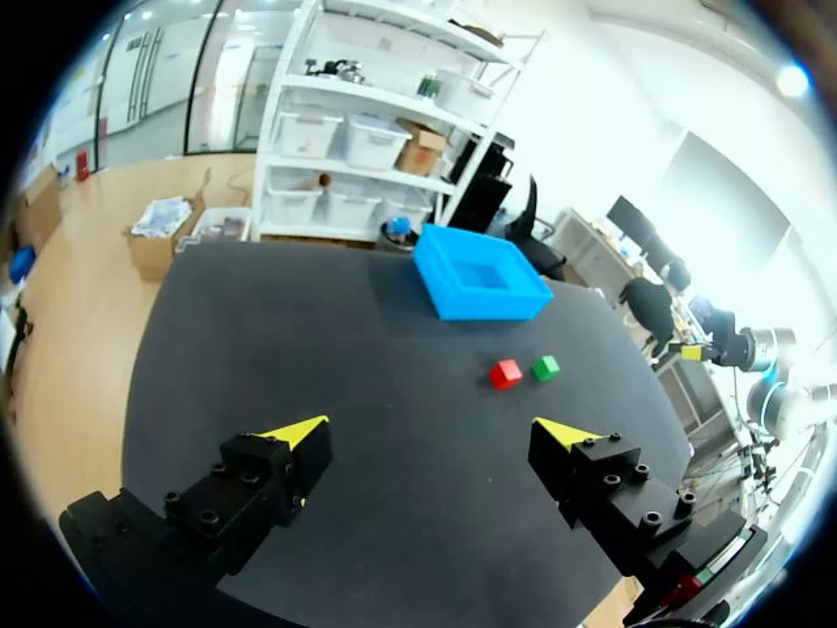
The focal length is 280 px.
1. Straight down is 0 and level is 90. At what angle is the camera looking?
roughly 49°
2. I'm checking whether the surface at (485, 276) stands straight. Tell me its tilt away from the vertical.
roughly 86°
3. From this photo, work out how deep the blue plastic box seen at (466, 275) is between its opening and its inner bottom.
roughly 7 centimetres
